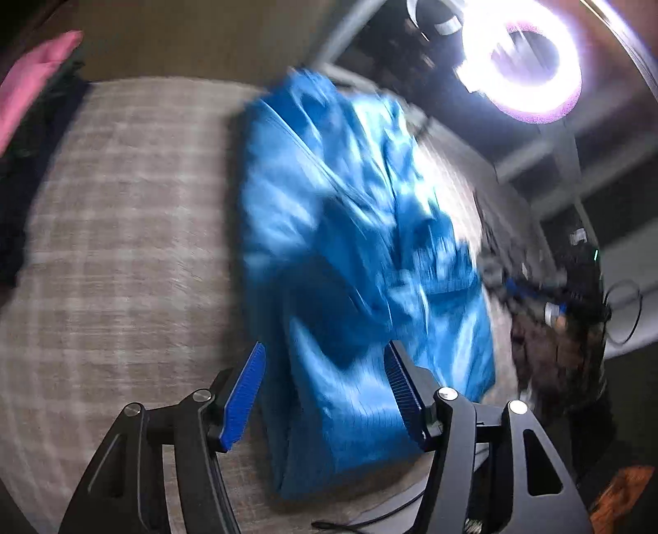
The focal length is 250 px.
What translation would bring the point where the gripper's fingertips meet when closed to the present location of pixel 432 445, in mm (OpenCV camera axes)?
(32, 16, -71)

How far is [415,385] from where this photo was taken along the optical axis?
8.1 centimetres

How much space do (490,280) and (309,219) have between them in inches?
14.79

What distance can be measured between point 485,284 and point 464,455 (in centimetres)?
42.9

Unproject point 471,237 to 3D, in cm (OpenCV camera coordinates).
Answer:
(28.3, -7.7, 42.9)

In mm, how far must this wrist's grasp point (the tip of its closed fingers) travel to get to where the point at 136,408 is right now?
96

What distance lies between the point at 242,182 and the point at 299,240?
7.8 cm

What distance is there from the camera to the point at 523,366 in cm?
36.8

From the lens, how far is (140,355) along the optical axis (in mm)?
134

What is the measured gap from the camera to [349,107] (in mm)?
277

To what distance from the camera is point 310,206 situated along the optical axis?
0.214m

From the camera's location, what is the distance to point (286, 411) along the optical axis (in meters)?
0.165

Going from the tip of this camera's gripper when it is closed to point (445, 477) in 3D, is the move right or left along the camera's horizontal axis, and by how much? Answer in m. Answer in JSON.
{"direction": "right", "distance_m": 0.029}

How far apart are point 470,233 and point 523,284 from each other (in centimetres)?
18.7

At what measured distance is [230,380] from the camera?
0.082 meters

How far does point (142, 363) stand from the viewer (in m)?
0.133

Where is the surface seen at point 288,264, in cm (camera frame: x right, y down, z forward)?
(-2.9, -1.0, 19.2)

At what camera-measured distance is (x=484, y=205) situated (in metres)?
0.503

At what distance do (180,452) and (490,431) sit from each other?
0.304ft

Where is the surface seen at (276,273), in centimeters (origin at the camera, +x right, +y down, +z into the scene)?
(-3.8, -0.3, 19.0)

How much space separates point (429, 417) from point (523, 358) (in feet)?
1.583
